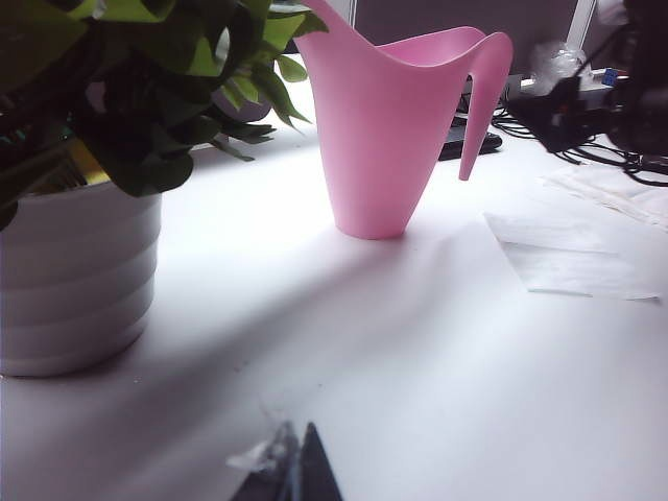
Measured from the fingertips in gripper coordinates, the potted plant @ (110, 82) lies 7.9 cm to the left, 4.8 cm up and 12.2 cm forward.
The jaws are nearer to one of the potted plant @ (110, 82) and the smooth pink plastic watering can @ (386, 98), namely the potted plant.
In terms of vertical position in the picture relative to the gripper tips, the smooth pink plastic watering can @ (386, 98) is further up.
